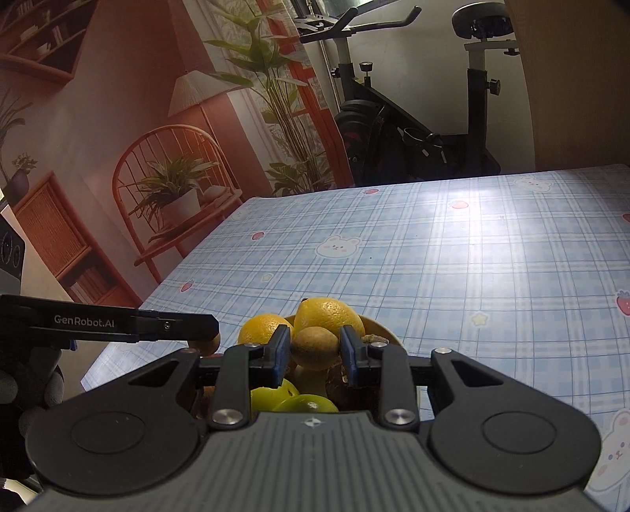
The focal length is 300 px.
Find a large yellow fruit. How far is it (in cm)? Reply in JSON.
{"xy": [318, 312], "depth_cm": 23.8}
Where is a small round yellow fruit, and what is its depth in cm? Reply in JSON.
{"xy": [315, 345], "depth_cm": 12.5}
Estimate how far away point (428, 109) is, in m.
1.192
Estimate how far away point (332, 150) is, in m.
1.229
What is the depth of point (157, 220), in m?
0.912
